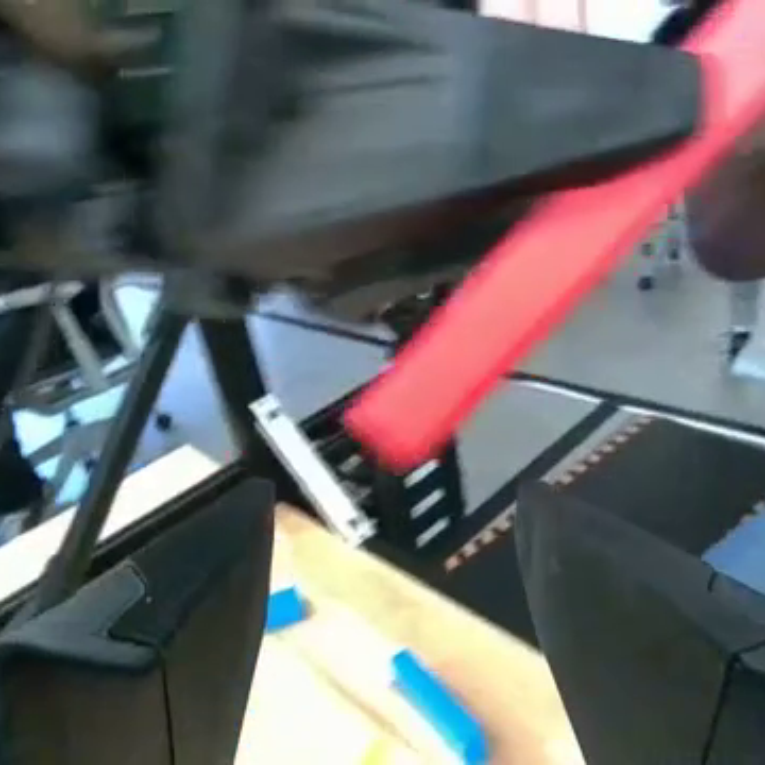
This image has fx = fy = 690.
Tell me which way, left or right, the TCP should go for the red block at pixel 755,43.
right
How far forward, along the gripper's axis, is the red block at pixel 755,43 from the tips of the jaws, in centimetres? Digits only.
2.4
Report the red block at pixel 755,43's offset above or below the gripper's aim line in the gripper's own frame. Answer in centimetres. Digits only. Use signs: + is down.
-7.0
